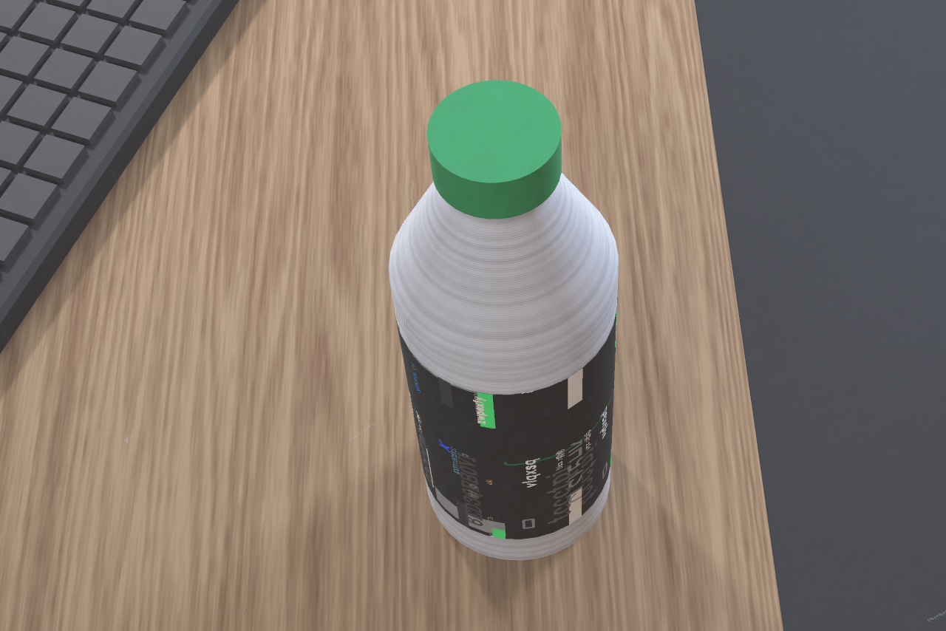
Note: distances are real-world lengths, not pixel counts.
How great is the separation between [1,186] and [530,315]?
0.254m

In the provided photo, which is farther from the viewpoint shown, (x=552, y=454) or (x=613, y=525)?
(x=613, y=525)

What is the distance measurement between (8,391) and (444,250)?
0.214m

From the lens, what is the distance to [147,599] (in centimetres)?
45.6

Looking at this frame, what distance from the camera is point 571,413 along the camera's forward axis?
392mm

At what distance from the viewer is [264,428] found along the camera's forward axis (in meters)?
0.487

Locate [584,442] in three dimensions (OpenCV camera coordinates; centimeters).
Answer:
(3.1, 3.5, 41.1)

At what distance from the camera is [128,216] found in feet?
1.769

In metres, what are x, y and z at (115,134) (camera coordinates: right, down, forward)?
(-0.129, -0.066, 0.543)

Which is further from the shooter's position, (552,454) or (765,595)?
(765,595)

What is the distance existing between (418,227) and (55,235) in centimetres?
20.7

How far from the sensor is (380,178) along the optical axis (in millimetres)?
542

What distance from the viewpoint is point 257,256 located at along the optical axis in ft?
1.726

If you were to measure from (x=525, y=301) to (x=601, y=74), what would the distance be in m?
0.231

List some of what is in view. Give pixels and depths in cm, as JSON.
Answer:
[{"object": "bottle", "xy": [508, 327], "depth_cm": 35.6}]

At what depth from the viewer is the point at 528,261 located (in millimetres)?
348

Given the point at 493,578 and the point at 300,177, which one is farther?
the point at 300,177

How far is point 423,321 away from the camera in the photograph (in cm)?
36.4
